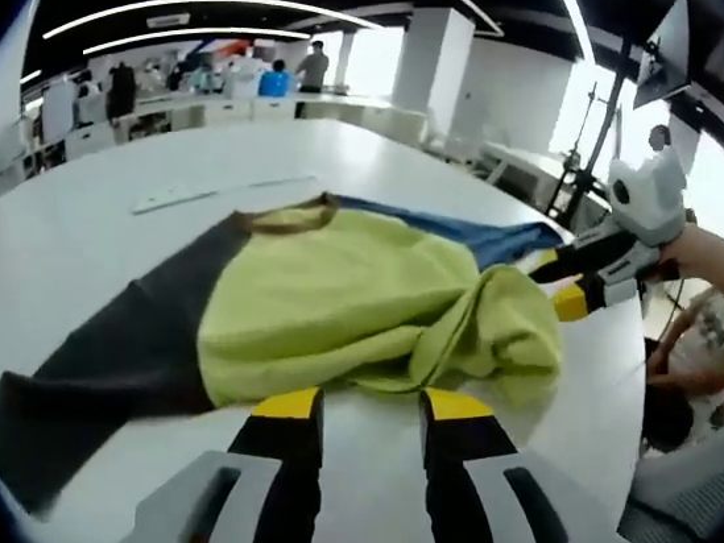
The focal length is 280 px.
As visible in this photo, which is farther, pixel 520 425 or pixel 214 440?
pixel 520 425

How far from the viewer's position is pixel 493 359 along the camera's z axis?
0.160m

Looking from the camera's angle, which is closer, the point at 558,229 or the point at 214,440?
the point at 214,440

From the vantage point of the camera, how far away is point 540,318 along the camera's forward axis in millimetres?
151

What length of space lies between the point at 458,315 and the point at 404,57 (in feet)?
15.671

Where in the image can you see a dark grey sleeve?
[107, 359]

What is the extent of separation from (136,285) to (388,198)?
1.150 ft

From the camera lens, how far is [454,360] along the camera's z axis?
0.566ft

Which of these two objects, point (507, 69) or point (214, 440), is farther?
point (507, 69)

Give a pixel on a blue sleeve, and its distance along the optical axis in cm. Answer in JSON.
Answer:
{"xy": [476, 233], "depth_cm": 36.6}

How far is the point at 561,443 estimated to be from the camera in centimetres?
13.4

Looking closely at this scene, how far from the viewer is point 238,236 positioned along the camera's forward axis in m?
0.260

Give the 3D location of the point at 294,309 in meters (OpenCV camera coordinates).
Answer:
(-0.049, 0.027, 0.200)

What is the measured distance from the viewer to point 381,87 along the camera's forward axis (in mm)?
4435

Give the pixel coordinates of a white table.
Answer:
(67, 247)

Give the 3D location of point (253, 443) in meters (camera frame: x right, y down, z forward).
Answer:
(-0.034, 0.053, 0.070)

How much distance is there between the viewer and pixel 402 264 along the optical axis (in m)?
0.264

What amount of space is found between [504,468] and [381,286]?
7.33 inches

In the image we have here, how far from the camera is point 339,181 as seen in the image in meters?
0.439

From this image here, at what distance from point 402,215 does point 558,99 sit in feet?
15.404
